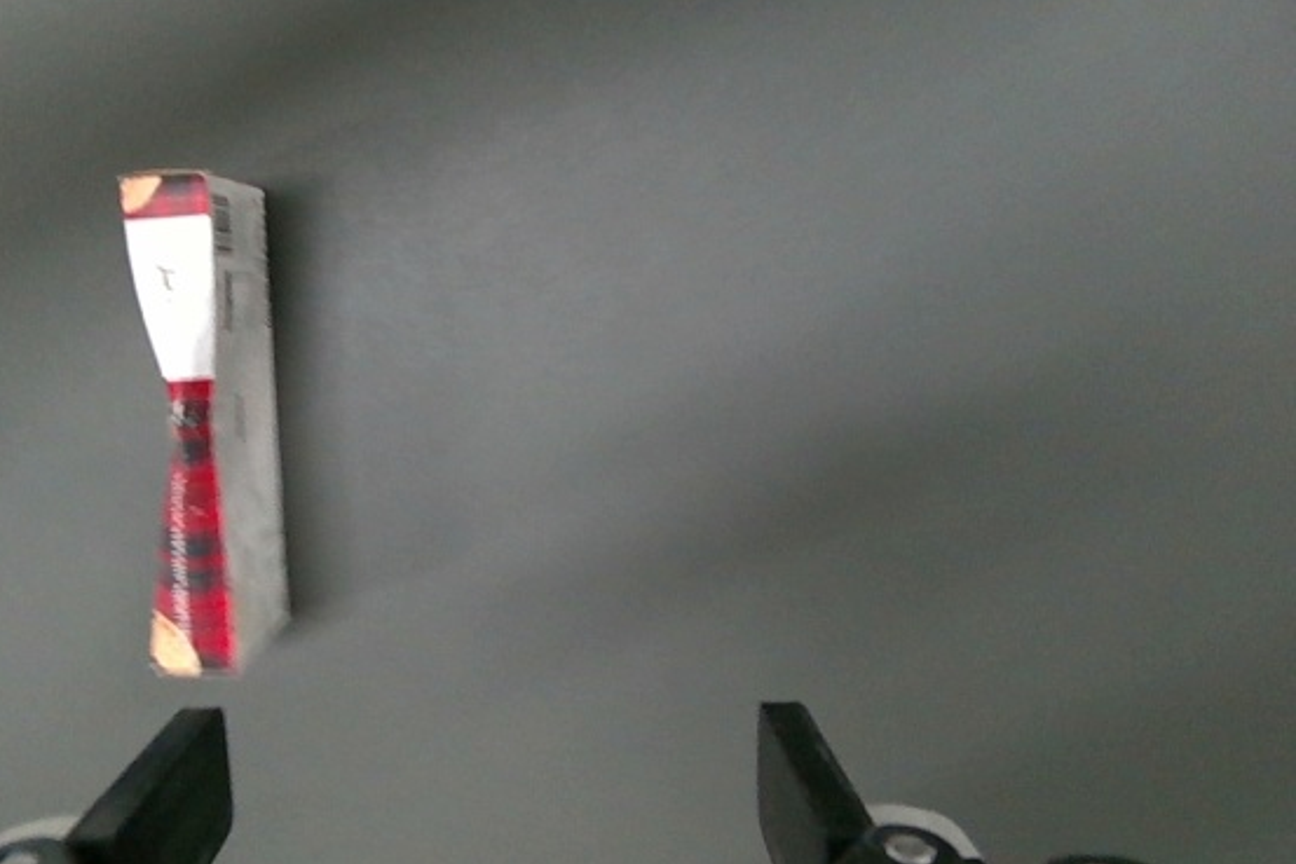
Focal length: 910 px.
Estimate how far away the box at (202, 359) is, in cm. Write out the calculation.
Actual size ≈ 23.6 cm
Edges: (190, 171), (223, 673)
Apparent size = √((223 − 190)² + (673 − 171)²) = 503 px
Depth = focal length × actual size / apparent size = 910 × 23.6 / 503 = 42.7 cm
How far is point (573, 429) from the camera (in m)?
0.488
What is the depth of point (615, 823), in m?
0.518
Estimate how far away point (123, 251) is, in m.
0.493
